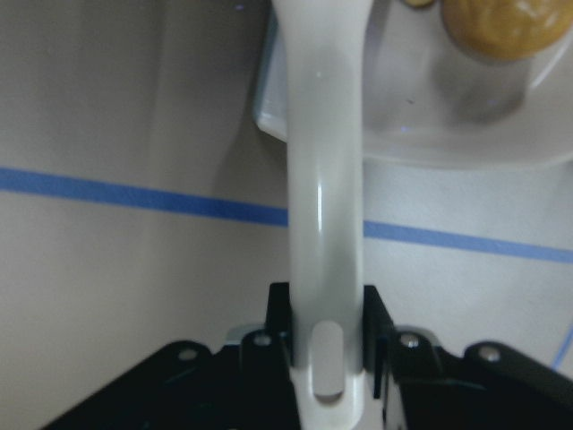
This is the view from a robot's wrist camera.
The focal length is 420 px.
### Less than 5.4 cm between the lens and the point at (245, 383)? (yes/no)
No.

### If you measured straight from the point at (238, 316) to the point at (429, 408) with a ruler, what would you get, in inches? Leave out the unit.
6.3

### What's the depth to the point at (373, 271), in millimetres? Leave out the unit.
244

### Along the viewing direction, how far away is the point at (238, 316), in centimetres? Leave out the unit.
22.8

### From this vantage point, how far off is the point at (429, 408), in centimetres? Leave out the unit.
8.0

